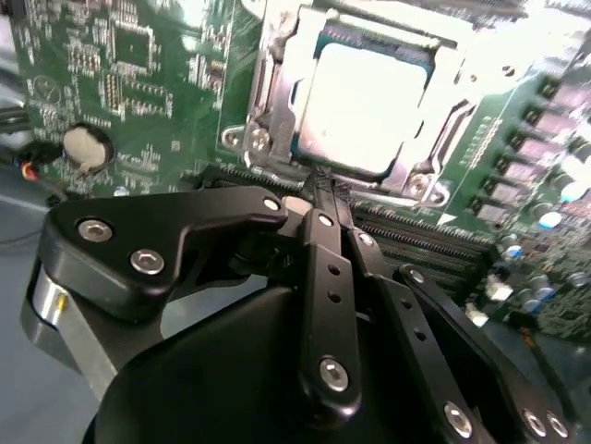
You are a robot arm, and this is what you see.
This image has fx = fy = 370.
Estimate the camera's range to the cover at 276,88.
139 mm
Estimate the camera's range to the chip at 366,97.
135 mm
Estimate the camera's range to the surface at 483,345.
95 mm
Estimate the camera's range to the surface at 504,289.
164 mm
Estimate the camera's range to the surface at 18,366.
128 mm
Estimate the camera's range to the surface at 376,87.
132 mm
